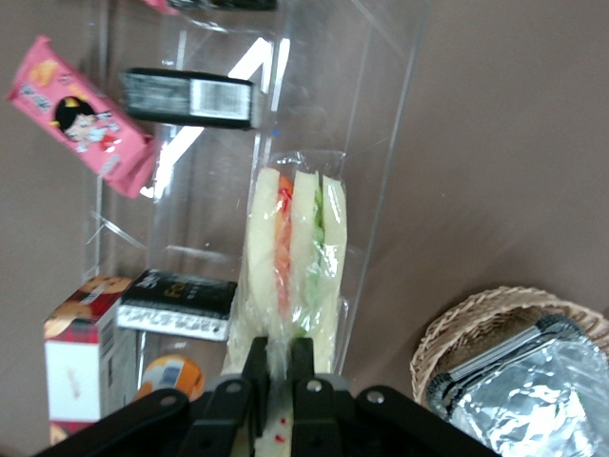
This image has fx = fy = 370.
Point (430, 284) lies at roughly 402 millimeters from the camera.
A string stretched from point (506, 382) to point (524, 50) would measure 331 millimeters.
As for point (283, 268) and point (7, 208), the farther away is point (7, 208).
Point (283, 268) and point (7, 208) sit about 357 millimeters from each other.
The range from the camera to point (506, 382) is 381 millimeters.
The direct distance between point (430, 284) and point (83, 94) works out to 369 millimeters.
